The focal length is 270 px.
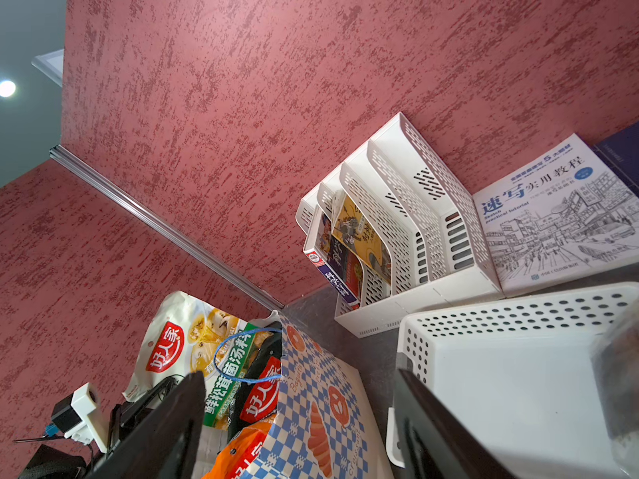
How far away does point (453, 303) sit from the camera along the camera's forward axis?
0.523 meters

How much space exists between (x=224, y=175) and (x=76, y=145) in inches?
19.49

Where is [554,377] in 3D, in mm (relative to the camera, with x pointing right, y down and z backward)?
(302, 167, -383)

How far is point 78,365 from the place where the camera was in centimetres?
64.7

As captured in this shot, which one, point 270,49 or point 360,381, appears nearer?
point 270,49

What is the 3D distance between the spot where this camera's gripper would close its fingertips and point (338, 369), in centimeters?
44.2

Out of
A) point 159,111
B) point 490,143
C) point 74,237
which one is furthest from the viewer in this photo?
point 74,237

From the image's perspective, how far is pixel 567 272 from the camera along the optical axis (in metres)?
0.429

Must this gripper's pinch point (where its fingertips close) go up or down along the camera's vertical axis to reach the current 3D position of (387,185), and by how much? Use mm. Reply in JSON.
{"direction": "up", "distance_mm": 153}

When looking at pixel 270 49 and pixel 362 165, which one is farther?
pixel 362 165

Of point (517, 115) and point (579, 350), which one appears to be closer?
point (579, 350)

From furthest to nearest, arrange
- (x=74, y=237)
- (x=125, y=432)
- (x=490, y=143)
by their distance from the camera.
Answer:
(x=74, y=237) > (x=490, y=143) > (x=125, y=432)

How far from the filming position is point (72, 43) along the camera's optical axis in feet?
1.836

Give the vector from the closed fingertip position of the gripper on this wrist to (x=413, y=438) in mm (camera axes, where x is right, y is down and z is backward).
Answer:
(36, 6, 12)

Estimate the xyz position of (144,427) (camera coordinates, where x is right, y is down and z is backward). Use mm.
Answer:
(-45, 45, -65)

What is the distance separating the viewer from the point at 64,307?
669 mm

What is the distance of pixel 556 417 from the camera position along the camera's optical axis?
14.18 inches

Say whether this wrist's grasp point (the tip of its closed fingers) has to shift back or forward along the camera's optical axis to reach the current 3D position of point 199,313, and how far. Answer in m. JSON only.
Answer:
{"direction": "forward", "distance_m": 0.333}

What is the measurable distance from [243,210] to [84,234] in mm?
492

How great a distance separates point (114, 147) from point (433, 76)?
849mm

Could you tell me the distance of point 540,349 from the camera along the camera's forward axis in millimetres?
409

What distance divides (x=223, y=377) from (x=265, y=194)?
0.466 meters

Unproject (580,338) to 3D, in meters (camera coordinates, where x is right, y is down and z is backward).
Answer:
(0.335, 0.119, -0.385)

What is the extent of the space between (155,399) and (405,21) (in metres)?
0.706

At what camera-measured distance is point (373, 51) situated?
498 millimetres

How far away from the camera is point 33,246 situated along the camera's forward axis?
26.26 inches

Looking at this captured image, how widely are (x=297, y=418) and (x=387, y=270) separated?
39.9 centimetres
